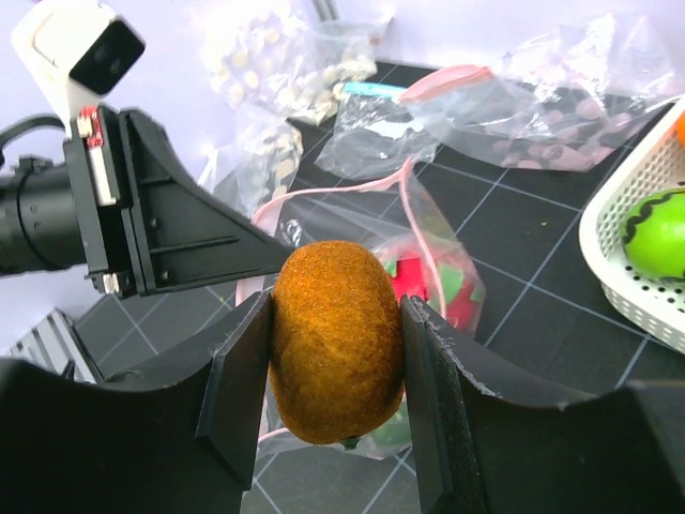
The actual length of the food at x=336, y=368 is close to 2.5 in.
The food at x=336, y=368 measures 1.6 in across.
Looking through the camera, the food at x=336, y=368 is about 4.8 in away.
